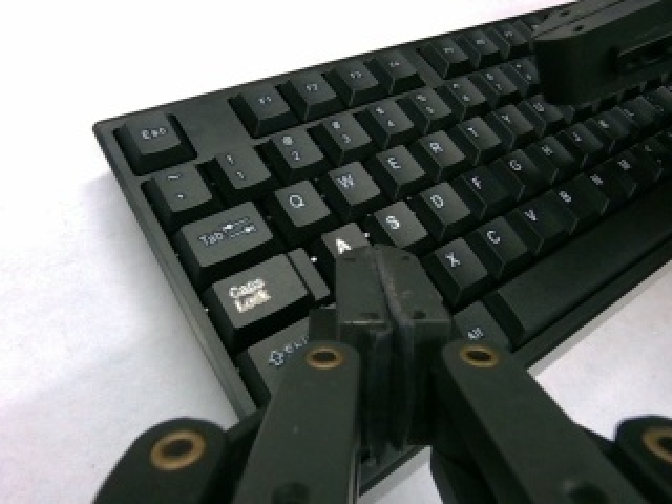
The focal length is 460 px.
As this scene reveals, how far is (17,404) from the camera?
11.2 centimetres

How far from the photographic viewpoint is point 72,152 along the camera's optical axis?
153 millimetres

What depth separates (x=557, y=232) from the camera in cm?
15.1

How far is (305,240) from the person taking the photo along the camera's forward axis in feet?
0.44

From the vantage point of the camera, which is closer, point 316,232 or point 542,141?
point 316,232

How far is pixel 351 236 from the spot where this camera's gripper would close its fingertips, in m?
0.02

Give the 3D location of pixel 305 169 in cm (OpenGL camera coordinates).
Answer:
(-0.9, 2.6, -14.2)

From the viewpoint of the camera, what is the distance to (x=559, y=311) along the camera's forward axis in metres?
0.14

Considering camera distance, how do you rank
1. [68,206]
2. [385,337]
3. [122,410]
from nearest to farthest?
[385,337] → [122,410] → [68,206]

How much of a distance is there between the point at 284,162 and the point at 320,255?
0.03 meters

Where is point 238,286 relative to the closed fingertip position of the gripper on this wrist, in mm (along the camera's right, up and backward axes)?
(-35, -1, -5)

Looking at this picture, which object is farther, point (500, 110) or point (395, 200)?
point (500, 110)

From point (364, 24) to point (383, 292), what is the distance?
0.18 metres

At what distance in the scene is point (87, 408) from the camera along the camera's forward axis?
11.5 centimetres

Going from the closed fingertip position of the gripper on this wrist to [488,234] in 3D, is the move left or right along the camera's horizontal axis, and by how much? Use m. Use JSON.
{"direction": "right", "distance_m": 0.039}

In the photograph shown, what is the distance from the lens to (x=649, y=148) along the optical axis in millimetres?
185

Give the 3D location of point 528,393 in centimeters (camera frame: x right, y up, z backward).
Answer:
(2.6, -1.9, -6.0)

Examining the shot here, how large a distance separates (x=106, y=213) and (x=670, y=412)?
0.19 meters

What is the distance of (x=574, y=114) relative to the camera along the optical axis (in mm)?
185

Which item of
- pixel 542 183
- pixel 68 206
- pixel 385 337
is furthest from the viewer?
pixel 542 183

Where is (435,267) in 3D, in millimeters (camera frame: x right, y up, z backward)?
(30, -5, -137)

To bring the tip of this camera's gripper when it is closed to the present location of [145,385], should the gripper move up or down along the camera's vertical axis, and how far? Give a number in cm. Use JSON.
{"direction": "down", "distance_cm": 2.8}

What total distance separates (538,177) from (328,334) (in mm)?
116

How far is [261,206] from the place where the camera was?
5.38 inches

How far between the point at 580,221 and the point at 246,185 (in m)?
0.11

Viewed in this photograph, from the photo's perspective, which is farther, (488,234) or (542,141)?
(542,141)
